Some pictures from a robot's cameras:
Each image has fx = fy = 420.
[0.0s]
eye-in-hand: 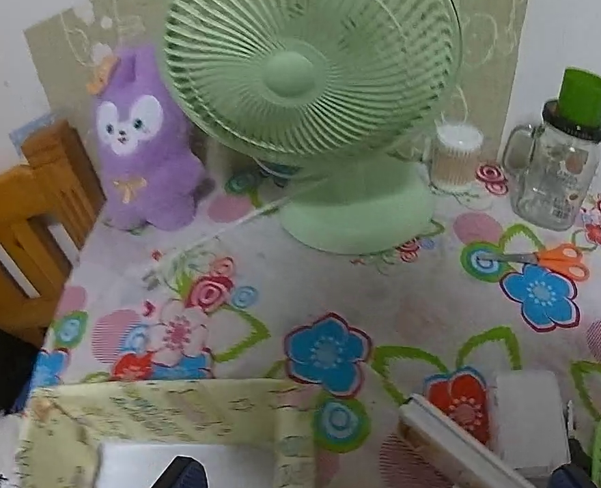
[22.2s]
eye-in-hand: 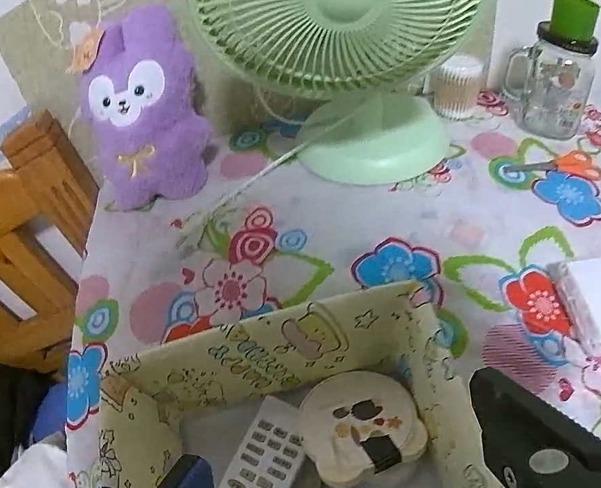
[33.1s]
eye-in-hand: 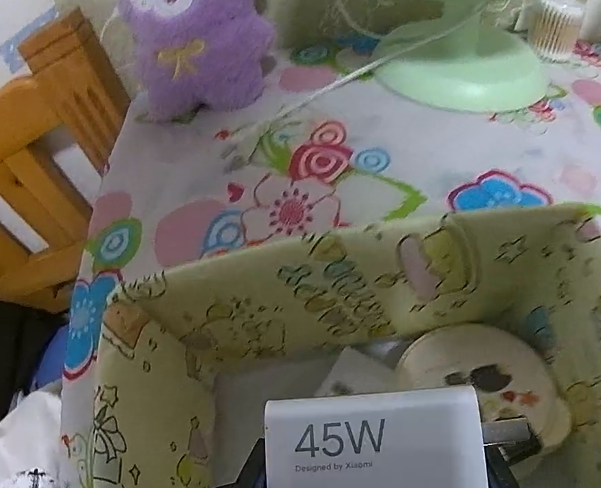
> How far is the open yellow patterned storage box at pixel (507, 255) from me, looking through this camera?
The camera sees the open yellow patterned storage box at pixel (507, 255) at a depth of 15.4 cm.
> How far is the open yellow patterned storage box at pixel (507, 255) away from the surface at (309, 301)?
The direct distance between the open yellow patterned storage box at pixel (507, 255) and the surface at (309, 301) works out to 8.2 cm.
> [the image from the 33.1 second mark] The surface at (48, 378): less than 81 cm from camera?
Yes.
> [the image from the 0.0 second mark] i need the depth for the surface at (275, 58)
Seen from the camera, the surface at (275, 58) lies at a depth of 25.5 cm.
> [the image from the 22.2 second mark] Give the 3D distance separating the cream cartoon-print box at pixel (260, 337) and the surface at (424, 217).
The segment joining the cream cartoon-print box at pixel (260, 337) and the surface at (424, 217) has a length of 22.1 cm.
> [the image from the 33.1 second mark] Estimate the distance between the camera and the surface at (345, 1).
The depth of the surface at (345, 1) is 41.2 cm.
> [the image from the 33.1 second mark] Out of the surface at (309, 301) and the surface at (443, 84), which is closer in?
The surface at (309, 301) and the surface at (443, 84) differ in depth, and the closer of them is the surface at (309, 301).
